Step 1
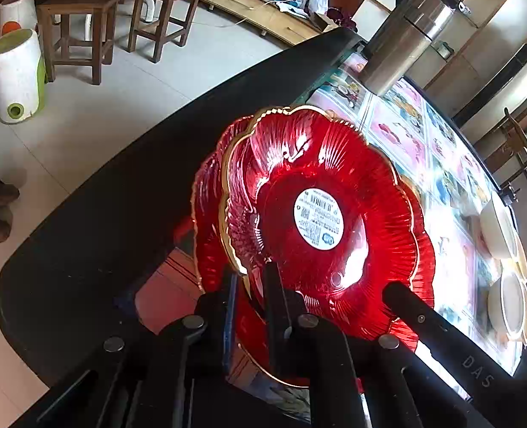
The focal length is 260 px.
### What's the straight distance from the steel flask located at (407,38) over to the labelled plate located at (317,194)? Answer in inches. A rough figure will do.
14 inches

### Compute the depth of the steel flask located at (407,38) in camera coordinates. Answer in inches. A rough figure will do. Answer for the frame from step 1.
12 inches

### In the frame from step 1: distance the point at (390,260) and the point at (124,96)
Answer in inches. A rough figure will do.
52 inches

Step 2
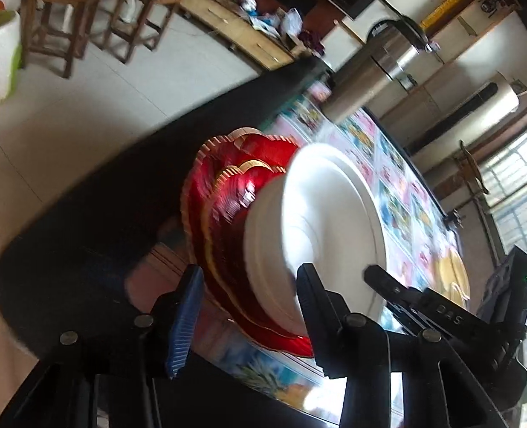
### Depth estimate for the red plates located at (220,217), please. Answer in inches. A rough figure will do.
8 inches

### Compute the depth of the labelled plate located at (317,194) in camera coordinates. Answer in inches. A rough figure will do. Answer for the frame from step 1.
7 inches

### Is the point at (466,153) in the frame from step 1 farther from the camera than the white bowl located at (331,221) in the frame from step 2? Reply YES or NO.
YES

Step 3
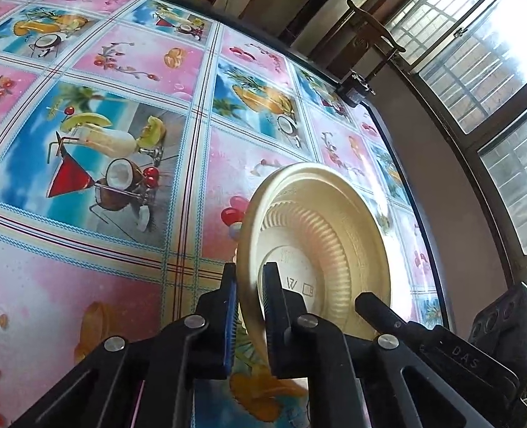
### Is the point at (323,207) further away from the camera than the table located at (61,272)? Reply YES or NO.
YES

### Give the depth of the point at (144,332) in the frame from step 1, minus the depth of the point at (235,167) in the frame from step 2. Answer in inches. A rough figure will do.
-4 inches

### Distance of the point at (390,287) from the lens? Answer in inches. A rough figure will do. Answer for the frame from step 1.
6 inches

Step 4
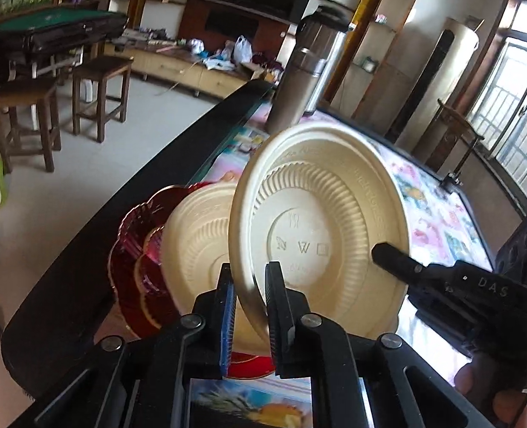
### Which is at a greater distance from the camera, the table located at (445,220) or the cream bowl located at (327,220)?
the table

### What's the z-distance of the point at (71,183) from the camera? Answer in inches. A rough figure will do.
42 inches

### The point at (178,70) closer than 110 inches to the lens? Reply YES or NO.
YES

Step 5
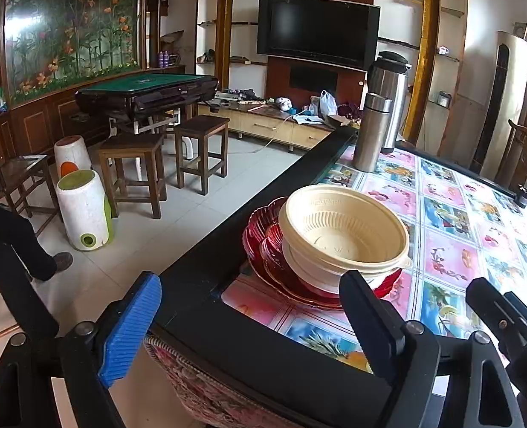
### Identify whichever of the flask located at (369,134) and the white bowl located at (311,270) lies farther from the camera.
the flask

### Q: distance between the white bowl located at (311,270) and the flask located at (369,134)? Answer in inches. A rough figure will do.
17 inches

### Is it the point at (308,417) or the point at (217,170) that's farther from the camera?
the point at (217,170)

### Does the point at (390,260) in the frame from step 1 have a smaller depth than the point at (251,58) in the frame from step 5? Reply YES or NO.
YES

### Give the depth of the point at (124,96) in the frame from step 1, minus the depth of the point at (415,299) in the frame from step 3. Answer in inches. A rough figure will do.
30 inches

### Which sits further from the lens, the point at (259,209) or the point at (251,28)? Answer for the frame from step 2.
the point at (251,28)

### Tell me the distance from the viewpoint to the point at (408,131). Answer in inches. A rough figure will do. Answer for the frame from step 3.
46 inches

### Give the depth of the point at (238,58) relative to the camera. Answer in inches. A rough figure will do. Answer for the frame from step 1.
62 inches

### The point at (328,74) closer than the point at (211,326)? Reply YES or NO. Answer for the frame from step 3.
NO

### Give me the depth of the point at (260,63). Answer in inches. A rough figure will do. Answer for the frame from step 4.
84 inches

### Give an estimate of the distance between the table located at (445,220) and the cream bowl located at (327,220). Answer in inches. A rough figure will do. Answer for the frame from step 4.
23 inches

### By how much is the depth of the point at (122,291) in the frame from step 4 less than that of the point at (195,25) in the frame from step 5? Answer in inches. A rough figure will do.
90 inches

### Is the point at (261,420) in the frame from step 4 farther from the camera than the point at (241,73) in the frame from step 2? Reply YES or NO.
NO

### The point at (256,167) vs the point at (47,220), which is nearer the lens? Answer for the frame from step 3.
the point at (47,220)

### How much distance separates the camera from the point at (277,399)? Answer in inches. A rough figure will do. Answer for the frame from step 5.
8 inches

